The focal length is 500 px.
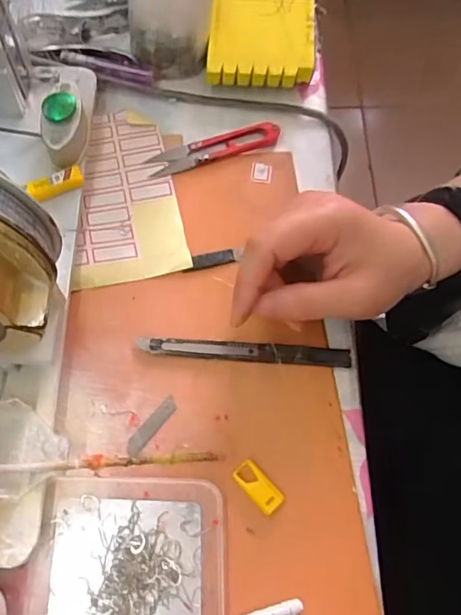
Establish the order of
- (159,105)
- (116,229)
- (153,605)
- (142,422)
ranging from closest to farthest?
(153,605) < (142,422) < (116,229) < (159,105)

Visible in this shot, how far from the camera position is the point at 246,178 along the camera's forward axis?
14.91 inches

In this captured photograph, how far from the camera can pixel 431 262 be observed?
323 millimetres

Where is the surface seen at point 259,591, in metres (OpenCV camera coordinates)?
(0.012, 0.155, 0.283)

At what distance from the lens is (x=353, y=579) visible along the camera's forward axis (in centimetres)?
29.3

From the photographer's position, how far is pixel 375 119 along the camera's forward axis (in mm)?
1341

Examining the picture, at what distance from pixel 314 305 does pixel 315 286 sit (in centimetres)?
1.0

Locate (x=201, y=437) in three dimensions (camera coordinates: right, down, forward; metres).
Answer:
(-0.022, 0.080, 0.311)

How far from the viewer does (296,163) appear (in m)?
0.385

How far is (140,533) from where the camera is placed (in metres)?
0.284

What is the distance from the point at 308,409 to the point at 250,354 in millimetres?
48

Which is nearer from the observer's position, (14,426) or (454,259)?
(14,426)

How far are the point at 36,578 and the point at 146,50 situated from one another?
360 millimetres

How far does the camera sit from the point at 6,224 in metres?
0.159

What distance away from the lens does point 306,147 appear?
38.9cm

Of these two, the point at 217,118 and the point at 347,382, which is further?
the point at 217,118

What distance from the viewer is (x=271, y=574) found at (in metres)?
0.288

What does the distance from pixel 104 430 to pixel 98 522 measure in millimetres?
53

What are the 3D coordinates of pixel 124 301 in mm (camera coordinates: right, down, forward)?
(-77, -4, 335)

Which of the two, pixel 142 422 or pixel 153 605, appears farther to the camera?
pixel 142 422

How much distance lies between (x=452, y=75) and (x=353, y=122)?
0.842ft

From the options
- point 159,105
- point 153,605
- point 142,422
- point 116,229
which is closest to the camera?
point 153,605

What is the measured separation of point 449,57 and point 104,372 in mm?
1347
